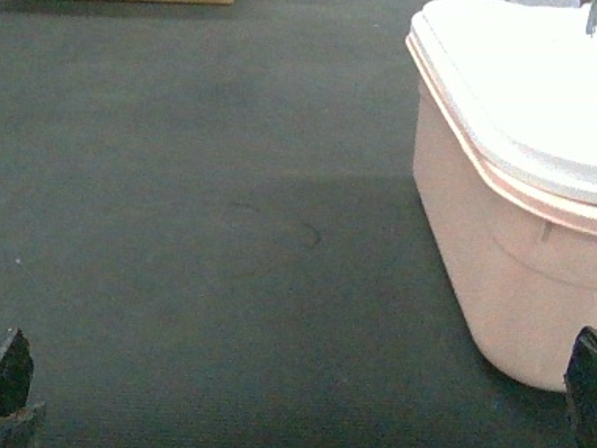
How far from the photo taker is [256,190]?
1.961ft

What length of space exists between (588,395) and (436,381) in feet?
1.04

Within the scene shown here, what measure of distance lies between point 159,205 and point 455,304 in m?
0.27

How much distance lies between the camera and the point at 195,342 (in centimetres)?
41.9

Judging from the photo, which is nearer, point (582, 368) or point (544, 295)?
point (582, 368)

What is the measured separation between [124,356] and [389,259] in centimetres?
21.9

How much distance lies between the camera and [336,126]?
74.2 centimetres

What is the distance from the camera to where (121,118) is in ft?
2.40

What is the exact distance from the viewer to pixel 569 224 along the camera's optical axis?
298mm

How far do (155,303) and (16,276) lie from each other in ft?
0.37

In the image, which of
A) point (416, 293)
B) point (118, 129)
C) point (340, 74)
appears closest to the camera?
point (416, 293)

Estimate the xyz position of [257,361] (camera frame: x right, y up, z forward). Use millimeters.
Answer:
(-27, -88, 410)

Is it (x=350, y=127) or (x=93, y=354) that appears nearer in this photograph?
(x=93, y=354)

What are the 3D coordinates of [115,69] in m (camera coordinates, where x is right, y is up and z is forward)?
(-0.258, 0.218, 0.875)

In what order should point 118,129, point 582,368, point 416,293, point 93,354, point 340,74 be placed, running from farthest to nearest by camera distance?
1. point 340,74
2. point 118,129
3. point 416,293
4. point 93,354
5. point 582,368

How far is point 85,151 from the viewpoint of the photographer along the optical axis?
653mm

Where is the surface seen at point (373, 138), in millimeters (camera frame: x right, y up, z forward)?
(83, 95, 714)

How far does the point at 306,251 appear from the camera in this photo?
0.51 m

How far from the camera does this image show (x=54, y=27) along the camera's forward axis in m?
1.04

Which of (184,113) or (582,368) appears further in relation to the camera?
(184,113)

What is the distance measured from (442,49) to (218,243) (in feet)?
0.74

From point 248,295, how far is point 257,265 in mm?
39

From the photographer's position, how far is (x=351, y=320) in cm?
44.6
